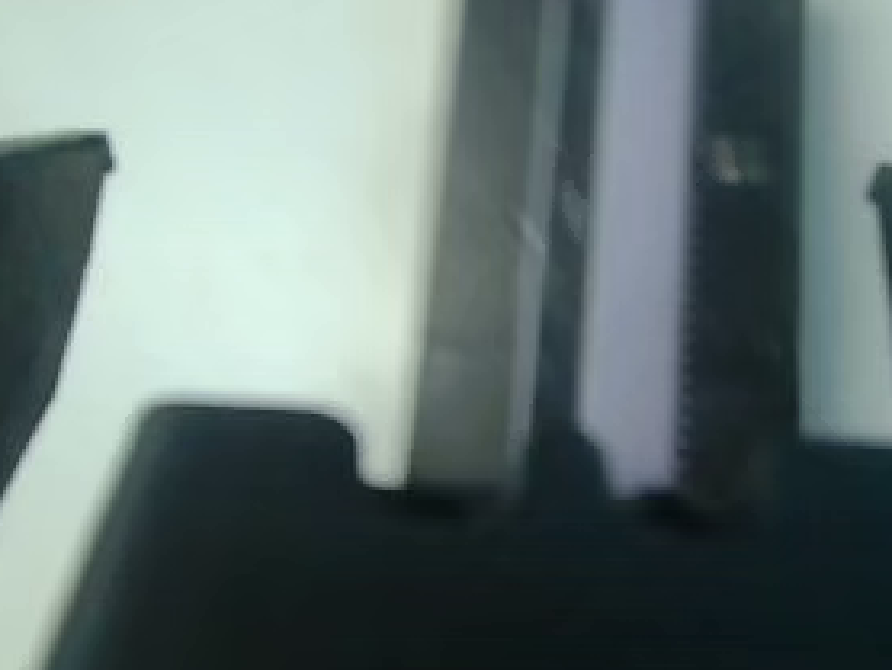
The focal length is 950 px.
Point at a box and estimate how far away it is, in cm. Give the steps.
Location: (624, 152)
Opposite edges: (444, 194), (797, 199)
Apparent size = sqrt((797 - 444)^2 + (199 - 194)^2) = 353 px
Actual size: about 5.4 cm
Depth = focal length * actual size / apparent size = 950 * 5.4 / 353 = 14.5 cm
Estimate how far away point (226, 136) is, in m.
0.187
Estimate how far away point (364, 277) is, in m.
0.174
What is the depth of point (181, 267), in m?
0.181
